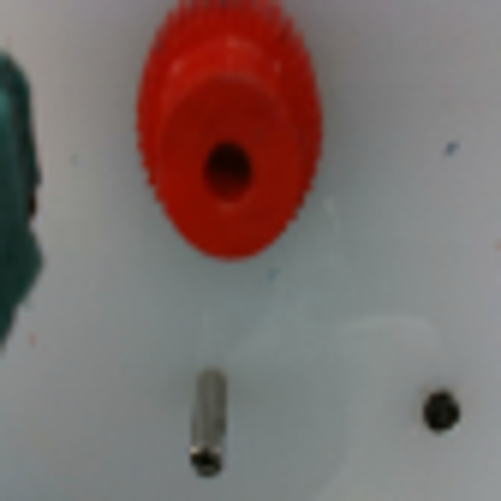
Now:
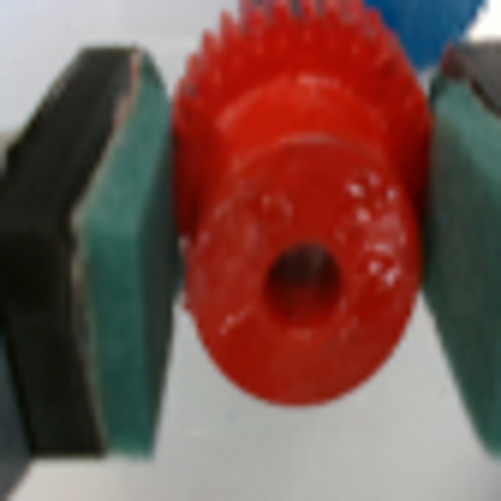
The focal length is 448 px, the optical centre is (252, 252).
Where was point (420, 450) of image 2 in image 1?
out of view
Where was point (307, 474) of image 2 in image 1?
out of view
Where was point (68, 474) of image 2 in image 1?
out of view
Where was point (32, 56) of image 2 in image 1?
out of view
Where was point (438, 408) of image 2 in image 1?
out of view
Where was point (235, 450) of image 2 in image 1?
out of view
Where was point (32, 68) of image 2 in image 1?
out of view
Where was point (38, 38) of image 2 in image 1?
out of view
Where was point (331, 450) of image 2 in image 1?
out of view
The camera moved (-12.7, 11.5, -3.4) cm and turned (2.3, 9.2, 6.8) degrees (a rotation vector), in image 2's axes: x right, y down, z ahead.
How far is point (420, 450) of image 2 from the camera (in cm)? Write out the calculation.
Same point in image 1: out of view, so can't triangulate
Estimated depth ≈ 40.8 cm
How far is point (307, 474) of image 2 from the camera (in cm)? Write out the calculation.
Same point in image 1: out of view, so can't triangulate
Estimated depth ≈ 40.5 cm
